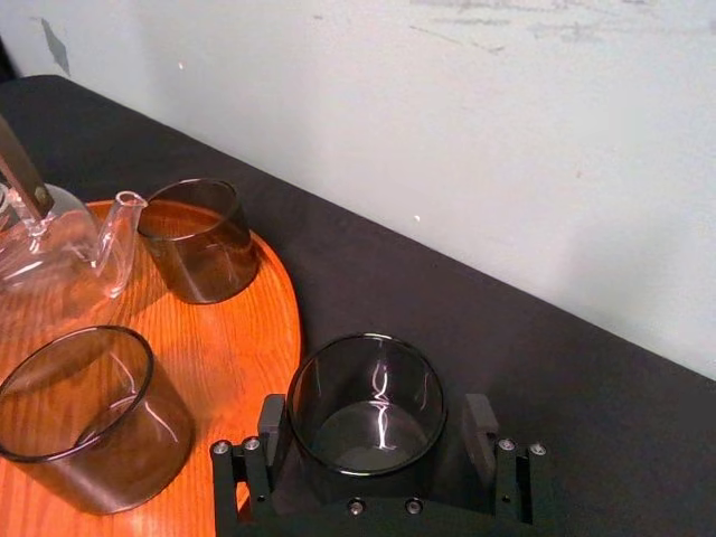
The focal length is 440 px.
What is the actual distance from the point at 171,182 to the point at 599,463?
42.9 cm

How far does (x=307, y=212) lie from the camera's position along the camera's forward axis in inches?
15.60

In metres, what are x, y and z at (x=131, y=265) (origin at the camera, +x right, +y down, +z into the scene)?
(-0.145, -0.006, 0.278)

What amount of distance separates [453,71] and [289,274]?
0.587 feet

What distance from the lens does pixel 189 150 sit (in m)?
0.498

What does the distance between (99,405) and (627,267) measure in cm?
31.3

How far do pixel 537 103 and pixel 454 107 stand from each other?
53mm

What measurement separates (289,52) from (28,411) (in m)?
0.292

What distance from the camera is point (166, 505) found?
20.8 centimetres

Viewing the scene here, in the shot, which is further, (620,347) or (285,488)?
(620,347)

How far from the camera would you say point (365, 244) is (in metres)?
0.357

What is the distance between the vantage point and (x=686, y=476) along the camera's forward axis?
0.213m

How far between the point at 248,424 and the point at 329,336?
3.00 inches

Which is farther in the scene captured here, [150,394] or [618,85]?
[618,85]

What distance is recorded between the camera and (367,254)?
34.7 centimetres

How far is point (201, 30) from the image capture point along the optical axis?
39.9cm

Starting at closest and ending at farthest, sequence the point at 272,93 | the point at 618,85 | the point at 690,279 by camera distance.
the point at 618,85, the point at 690,279, the point at 272,93

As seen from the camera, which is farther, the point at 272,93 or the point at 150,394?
the point at 272,93

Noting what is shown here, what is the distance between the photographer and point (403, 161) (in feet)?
1.076

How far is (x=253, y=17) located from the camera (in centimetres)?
34.5

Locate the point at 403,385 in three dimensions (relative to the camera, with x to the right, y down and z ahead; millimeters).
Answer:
(22, 56, 223)

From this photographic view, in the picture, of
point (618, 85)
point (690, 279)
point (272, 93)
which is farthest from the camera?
point (272, 93)

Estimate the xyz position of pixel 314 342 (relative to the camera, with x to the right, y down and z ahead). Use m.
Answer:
(-0.029, 0.043, 0.283)
